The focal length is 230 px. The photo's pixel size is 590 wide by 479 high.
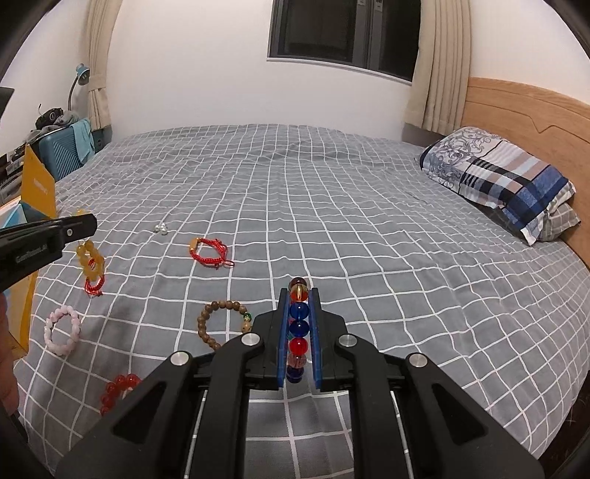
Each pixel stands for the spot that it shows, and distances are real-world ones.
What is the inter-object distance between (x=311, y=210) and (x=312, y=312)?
36.1 centimetres

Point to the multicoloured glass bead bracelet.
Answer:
[298,324]

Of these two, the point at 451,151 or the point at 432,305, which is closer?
the point at 432,305

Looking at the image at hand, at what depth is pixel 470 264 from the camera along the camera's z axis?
0.966ft

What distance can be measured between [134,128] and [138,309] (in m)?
1.28

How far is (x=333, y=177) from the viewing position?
2.147 ft

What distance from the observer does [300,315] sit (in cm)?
10.8

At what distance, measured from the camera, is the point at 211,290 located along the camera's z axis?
0.24m

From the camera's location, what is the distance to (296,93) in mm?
969

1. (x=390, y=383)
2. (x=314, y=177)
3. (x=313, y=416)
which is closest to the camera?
(x=390, y=383)

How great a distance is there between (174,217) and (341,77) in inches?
41.60

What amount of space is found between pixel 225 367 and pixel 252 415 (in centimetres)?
11.9

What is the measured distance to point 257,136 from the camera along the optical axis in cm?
91.2

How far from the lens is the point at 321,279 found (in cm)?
27.4

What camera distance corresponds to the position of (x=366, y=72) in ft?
2.97

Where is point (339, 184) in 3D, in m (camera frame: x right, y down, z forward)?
(0.121, -0.153, 0.611)

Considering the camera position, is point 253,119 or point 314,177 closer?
point 314,177

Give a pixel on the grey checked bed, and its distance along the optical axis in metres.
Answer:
(369, 228), 0.390 metres

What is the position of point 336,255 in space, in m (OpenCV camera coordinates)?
(0.058, 0.022, 0.315)
